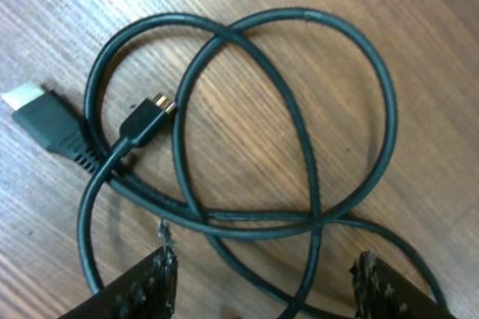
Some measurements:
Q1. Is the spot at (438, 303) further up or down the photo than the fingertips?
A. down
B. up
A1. A

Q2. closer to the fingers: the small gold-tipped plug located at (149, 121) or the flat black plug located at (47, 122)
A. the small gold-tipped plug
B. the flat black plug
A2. A

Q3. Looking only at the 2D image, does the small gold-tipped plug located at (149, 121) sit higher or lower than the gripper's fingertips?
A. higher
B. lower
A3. A

